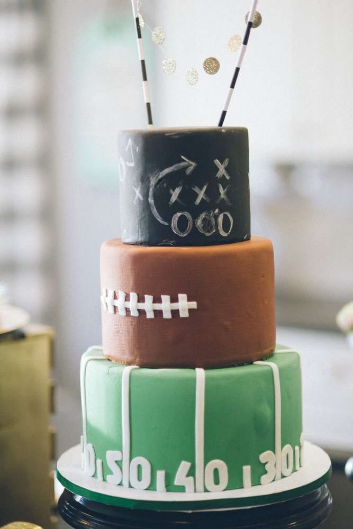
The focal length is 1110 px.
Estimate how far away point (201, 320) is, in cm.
102.8
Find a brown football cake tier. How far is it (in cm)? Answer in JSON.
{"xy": [188, 304], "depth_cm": 102.5}
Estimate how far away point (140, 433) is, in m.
1.03
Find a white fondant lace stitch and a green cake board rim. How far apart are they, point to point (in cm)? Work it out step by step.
White fondant lace stitch: at (146, 305), depth ≈ 103.7 cm
Green cake board rim: at (196, 500), depth ≈ 97.9 cm
Offset across the image ≈ 17.6 cm
Depth offset = 103.7 - 97.9 = 5.8 cm
Distance = √(offset across the image² + depth offset²) = √(17.6² + 5.8²) = 18.5 cm
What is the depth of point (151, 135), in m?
1.03
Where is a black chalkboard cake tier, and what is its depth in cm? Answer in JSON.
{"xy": [184, 186], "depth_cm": 102.7}
